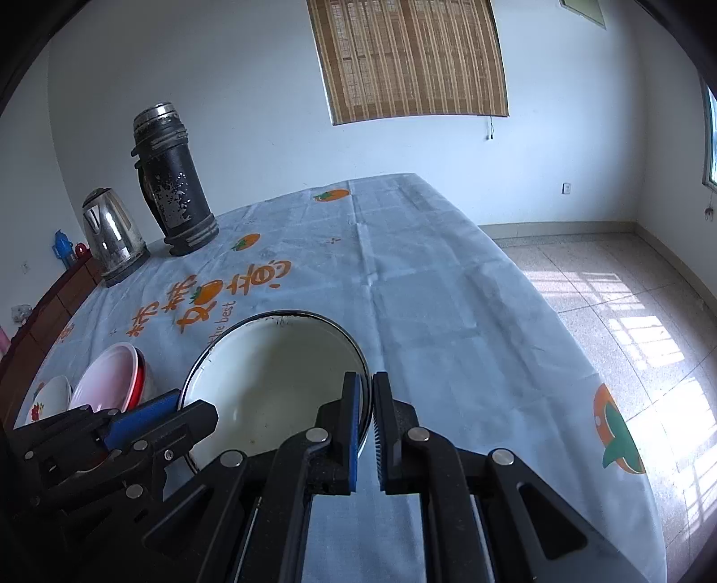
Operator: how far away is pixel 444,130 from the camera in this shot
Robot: 1435 millimeters
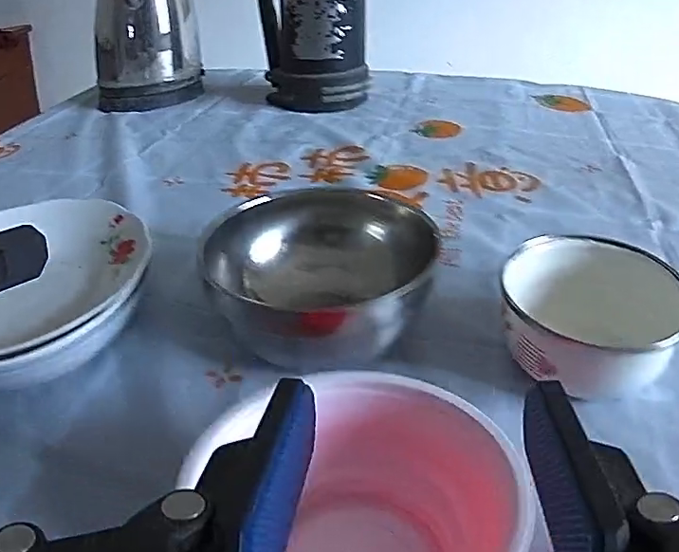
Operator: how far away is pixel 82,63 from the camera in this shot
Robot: 2286 millimeters
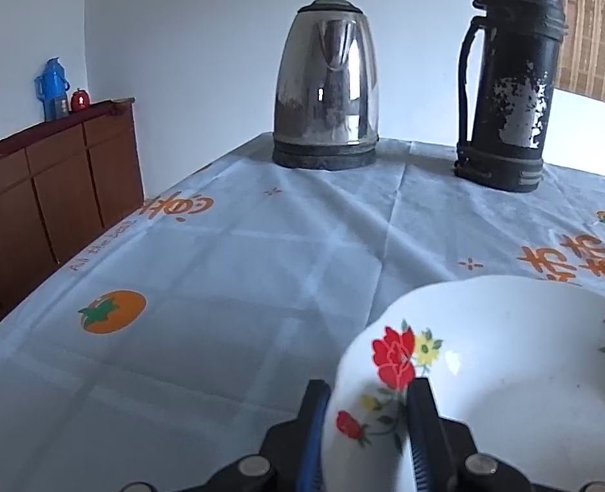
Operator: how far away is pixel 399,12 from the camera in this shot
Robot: 1514 millimeters
